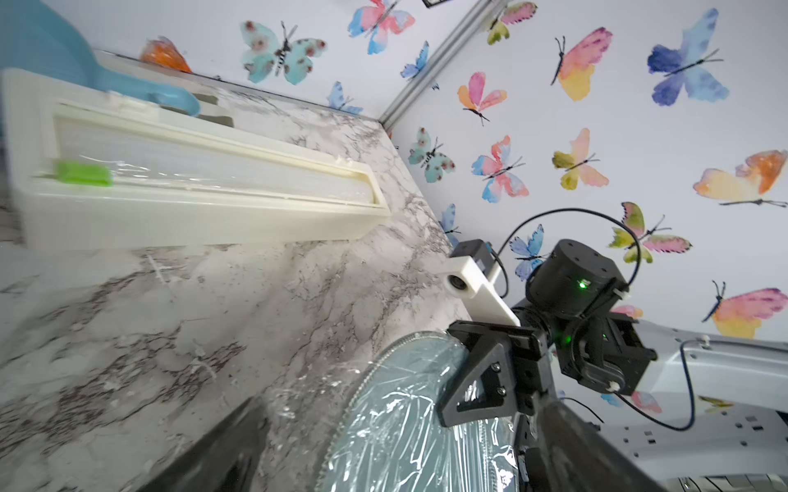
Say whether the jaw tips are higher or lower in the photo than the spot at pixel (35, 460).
higher
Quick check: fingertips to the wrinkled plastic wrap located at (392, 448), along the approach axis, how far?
roughly 3.3 centimeters
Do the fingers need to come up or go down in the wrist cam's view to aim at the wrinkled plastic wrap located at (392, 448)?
down
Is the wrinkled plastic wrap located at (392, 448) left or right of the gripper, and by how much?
left 0.3 centimeters
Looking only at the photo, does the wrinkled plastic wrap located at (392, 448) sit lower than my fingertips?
yes
